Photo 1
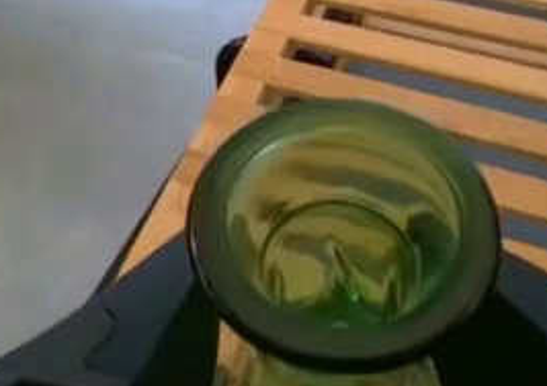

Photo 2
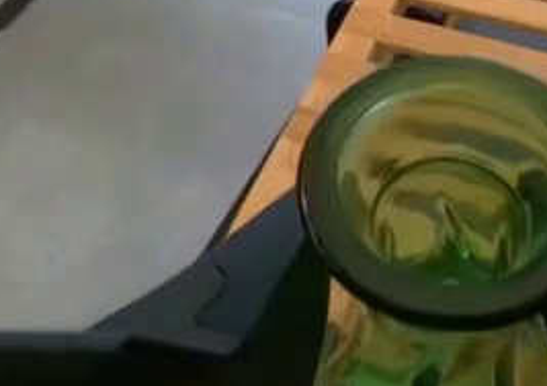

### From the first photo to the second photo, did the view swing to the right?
No

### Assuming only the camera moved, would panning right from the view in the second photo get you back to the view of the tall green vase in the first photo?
Yes

